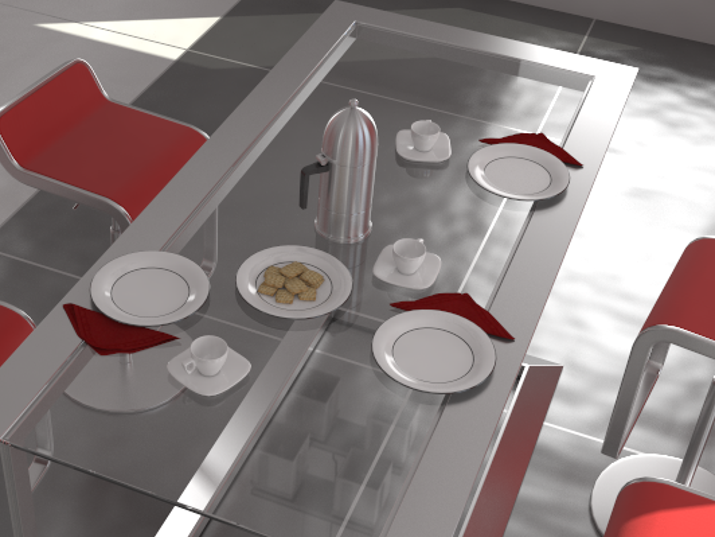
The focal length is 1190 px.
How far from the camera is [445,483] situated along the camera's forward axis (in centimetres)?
185

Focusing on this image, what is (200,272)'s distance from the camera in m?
2.18

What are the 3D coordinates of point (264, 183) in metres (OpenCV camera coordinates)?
(-0.19, -0.17, 2.45)

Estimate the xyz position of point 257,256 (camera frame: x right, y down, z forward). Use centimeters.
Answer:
(-19, -2, 224)

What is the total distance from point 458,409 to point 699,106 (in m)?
3.26

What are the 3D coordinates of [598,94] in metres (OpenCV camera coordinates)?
(0.57, -0.41, 2.85)

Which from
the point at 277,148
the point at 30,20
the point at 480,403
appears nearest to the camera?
the point at 480,403

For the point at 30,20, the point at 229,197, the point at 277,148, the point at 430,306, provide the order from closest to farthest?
1. the point at 430,306
2. the point at 229,197
3. the point at 277,148
4. the point at 30,20

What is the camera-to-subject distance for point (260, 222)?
2344mm

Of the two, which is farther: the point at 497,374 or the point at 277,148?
the point at 277,148

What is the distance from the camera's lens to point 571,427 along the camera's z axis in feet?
11.1

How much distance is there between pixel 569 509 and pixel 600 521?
0.09 m

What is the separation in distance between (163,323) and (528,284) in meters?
0.69

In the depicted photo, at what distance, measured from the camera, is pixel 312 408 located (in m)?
1.95

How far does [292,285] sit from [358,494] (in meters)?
0.49

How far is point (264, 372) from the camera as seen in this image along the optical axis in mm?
2009

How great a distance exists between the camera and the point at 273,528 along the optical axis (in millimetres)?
1749

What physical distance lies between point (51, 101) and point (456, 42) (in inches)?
40.7

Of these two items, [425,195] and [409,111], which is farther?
[409,111]

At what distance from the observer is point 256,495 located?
1.79 meters

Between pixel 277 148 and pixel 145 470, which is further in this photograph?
pixel 277 148

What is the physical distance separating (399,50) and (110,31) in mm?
2419

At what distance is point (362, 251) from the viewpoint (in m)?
2.30
